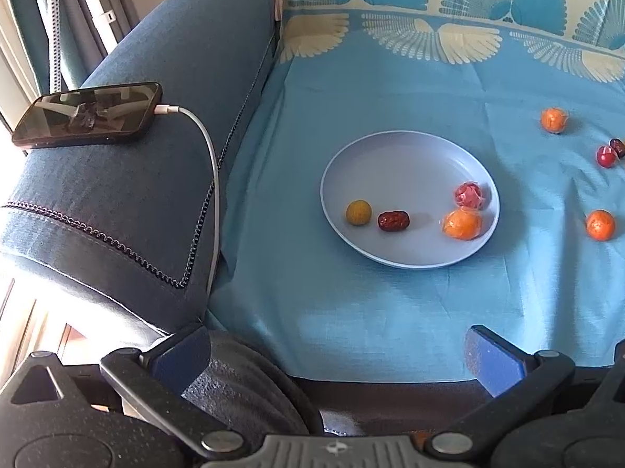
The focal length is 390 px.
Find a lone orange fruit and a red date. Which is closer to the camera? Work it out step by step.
Lone orange fruit: at (554, 120), depth ≈ 47.7 cm
Red date: at (393, 220), depth ≈ 39.2 cm
Depths: 39.2 < 47.7
Closer to the camera: red date
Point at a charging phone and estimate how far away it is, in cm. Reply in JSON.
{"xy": [88, 115], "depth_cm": 29.6}
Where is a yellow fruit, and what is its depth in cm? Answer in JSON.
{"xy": [358, 213], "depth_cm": 39.8}
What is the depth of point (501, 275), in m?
0.372
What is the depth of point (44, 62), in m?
0.657
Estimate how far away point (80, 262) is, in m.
0.237
